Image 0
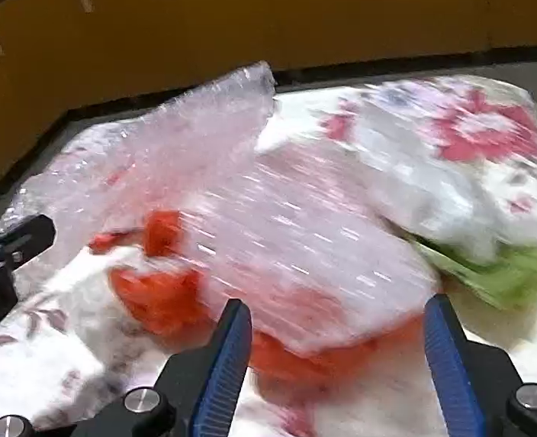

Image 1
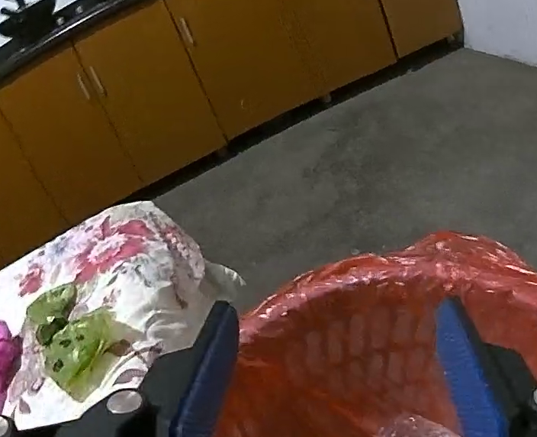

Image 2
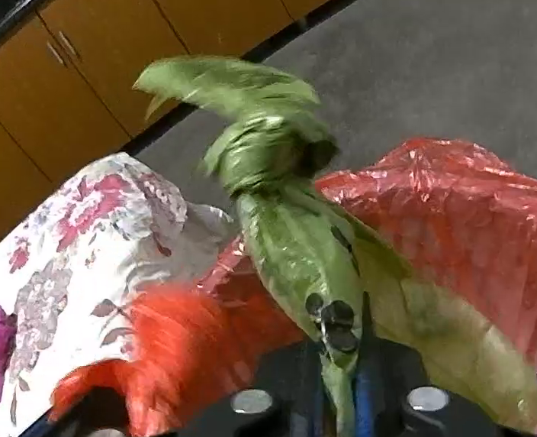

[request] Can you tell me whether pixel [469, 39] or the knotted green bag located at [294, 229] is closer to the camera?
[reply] The knotted green bag located at [294, 229] is closer to the camera.
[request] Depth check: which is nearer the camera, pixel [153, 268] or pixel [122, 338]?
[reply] The nearer one is pixel [122, 338].
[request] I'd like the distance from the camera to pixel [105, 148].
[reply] It's about 1796 mm away.
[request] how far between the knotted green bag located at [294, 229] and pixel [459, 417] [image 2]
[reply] Roughly 58 mm in a straight line.
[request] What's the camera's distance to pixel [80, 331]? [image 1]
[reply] Approximately 413 mm.
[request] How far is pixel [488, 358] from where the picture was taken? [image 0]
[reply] 86 mm from the camera.
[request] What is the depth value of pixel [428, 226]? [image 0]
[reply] The depth is 235 mm.
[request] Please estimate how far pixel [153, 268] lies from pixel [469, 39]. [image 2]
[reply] Somewhere around 1220 mm.
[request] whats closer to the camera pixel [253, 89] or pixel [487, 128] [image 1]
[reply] Looks like pixel [487, 128].
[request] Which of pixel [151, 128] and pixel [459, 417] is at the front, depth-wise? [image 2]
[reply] Pixel [459, 417] is nearer the lens.
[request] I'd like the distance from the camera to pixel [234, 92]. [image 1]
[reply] 1785 mm.
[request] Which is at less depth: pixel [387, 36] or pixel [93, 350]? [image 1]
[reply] Pretty sure it's pixel [93, 350].
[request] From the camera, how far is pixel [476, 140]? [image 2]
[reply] The camera is 980 mm from pixel [476, 140].
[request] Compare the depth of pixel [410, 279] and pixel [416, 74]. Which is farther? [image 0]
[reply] Probably pixel [416, 74].
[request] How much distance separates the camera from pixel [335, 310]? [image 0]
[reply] It's 179 mm away.
